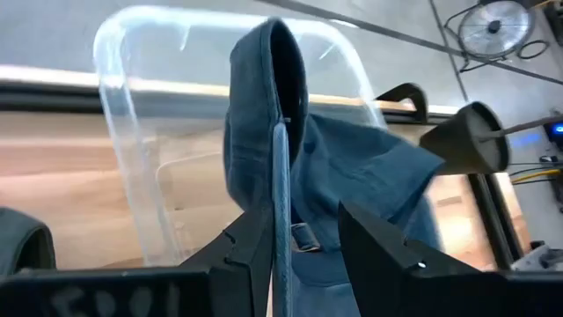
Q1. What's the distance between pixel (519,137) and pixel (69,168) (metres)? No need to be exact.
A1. 3.67 metres

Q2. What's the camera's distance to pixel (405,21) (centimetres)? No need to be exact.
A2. 252 centimetres

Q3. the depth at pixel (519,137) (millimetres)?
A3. 2855 millimetres

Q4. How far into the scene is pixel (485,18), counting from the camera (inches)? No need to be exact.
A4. 106 inches

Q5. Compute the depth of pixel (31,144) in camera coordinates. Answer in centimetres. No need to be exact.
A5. 23 centimetres

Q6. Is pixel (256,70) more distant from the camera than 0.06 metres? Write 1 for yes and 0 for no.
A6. 1

